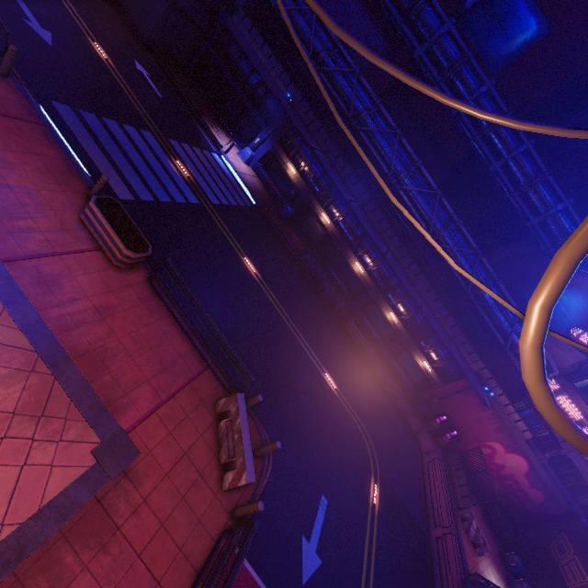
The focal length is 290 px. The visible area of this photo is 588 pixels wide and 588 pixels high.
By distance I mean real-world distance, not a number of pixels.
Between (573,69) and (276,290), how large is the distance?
111 ft

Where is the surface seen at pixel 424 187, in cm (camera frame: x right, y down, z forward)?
(955, -774, 2144)

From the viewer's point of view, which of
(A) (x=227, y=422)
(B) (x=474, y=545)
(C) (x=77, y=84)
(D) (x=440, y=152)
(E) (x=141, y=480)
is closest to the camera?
(E) (x=141, y=480)

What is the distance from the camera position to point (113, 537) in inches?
232

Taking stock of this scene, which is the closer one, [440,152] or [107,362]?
[107,362]

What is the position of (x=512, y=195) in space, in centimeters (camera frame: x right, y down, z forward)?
(1618, -732, 2180)

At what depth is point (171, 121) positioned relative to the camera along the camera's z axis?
18.5 metres

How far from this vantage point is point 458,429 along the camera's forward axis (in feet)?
83.2

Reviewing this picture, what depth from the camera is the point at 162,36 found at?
21906 mm

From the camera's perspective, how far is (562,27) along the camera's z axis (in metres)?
25.7

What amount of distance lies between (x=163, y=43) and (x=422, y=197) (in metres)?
22.7

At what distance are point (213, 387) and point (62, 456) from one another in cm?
437

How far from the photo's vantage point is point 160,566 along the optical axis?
6227mm

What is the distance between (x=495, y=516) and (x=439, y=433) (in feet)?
24.9

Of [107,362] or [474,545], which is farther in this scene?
[474,545]

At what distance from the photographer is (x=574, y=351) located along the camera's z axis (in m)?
24.7

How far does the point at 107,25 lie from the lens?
18.7m

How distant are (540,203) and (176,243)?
2526 centimetres

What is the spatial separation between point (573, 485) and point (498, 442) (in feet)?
23.1

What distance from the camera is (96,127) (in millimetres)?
12492

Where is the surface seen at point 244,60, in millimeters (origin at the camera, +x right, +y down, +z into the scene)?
(-3997, -19013, 23906)

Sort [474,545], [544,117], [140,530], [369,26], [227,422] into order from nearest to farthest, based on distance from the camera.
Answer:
1. [140,530]
2. [227,422]
3. [474,545]
4. [369,26]
5. [544,117]

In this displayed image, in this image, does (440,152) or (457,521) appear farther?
(440,152)
